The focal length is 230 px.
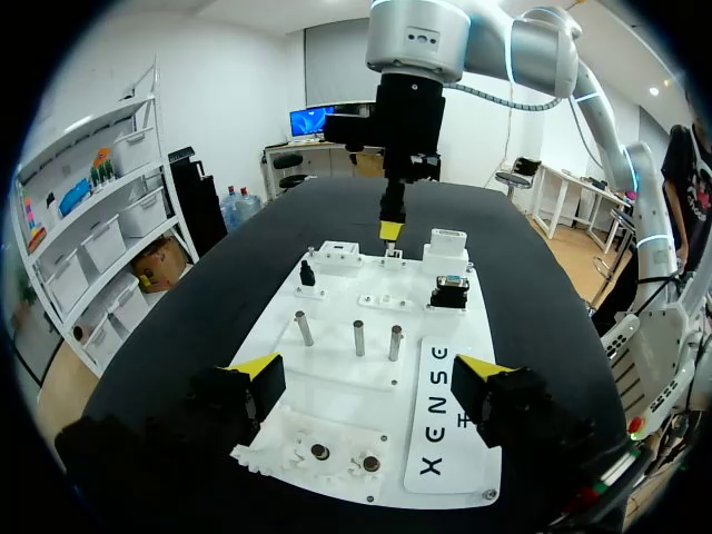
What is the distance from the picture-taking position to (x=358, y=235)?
1.346ft

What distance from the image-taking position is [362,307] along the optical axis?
0.849 feet

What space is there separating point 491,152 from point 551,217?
111.8cm

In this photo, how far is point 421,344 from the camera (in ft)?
0.708

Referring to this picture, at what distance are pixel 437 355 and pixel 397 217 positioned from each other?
0.147 metres

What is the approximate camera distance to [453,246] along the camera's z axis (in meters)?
0.279

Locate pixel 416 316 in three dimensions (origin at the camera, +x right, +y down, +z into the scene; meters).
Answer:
(0.054, 0.048, 0.247)

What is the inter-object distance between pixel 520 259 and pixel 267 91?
10.041 ft

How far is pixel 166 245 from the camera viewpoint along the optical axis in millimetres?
1111

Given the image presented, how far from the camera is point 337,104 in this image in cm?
259.7

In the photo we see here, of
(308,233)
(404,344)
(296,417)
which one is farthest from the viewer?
(308,233)

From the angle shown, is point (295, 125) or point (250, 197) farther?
point (295, 125)

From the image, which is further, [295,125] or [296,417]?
[295,125]

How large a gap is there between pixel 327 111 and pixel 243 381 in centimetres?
316.2

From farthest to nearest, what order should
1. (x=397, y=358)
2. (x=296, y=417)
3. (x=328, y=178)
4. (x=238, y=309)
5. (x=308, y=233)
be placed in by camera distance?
(x=328, y=178)
(x=308, y=233)
(x=238, y=309)
(x=397, y=358)
(x=296, y=417)

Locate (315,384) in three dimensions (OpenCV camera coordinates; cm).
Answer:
(-4.4, 9.7, 18.2)

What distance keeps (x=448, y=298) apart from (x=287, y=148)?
264.7cm

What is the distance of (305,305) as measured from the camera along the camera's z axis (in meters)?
0.264

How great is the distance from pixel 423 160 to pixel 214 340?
0.967 feet

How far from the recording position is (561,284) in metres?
0.283

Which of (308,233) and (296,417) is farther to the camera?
(308,233)

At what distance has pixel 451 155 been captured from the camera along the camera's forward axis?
253.7 cm

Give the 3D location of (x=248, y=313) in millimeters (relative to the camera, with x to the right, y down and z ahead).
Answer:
(-146, 51, 261)
